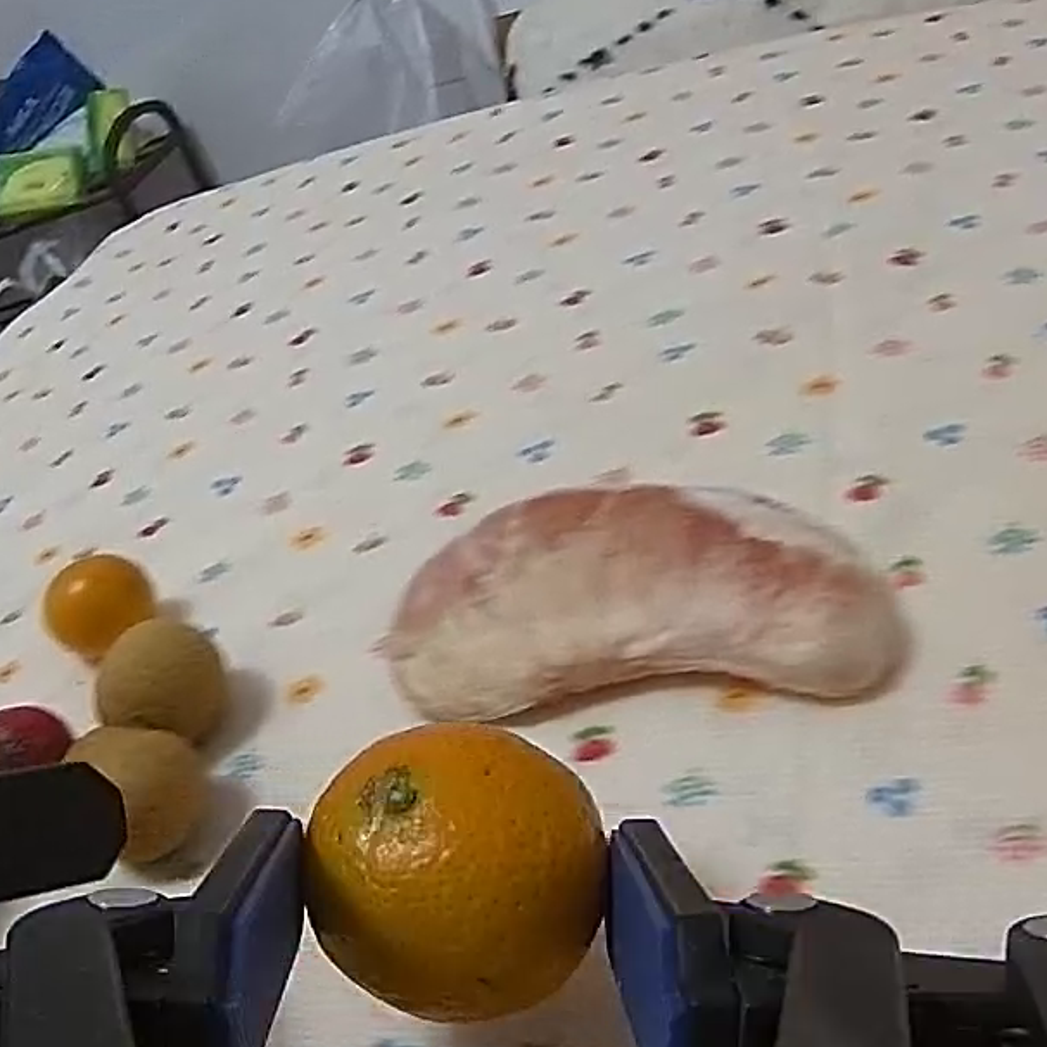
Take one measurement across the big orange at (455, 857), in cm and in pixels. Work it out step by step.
Real span ≈ 3.2 cm
Endpoints: (455, 724), (455, 1021)
Span in pixels = 1021 - 724 = 297 px
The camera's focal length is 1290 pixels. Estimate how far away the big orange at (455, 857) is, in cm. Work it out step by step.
Depth = focal length · real span / span in pixels = 1290 · 3.2 / 297 = 13.9 cm
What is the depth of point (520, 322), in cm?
33.4
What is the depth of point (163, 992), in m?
0.096
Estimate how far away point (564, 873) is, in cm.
12.9
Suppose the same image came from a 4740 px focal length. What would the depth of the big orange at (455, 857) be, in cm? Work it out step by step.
Depth = focal length · real span / span in pixels = 4740 · 3.2 / 297 = 51.1 cm
